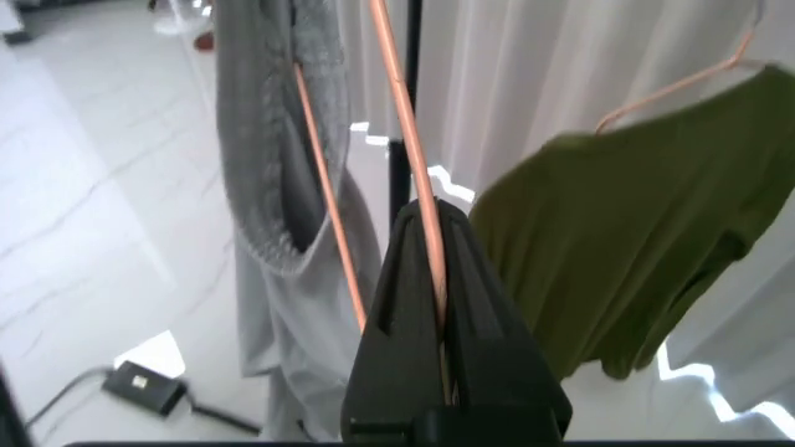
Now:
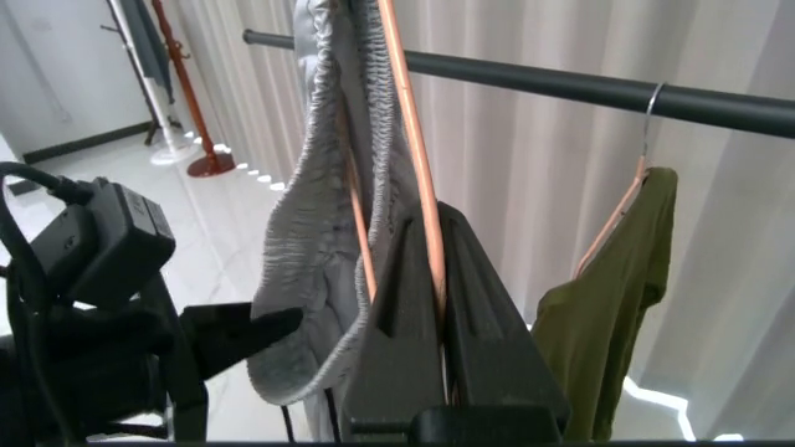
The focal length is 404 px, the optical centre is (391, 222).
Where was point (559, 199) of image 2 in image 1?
[592, 115]
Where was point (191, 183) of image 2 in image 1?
[198, 59]
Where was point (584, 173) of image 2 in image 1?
[627, 88]
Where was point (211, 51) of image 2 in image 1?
out of view
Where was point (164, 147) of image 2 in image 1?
[169, 14]
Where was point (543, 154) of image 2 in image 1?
[586, 62]
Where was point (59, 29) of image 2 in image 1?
out of view
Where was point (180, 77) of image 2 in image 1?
out of view
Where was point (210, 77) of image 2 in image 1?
out of view
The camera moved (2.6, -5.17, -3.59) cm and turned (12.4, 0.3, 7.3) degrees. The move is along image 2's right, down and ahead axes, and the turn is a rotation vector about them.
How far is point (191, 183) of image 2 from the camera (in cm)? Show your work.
Same point in image 1: (198, 59)
Lens distortion: small
Corrected for the turn = (198, 59) rotated by (-12.4, -0.3, -7.3) degrees = (193, 177)
Shift in y = 177 − 183 = -6 px, too small to triangulate
Estimated depth ≈ 288.8 cm
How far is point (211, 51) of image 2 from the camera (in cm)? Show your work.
Same point in image 1: out of view, so can't triangulate
Estimated depth ≈ 241.2 cm
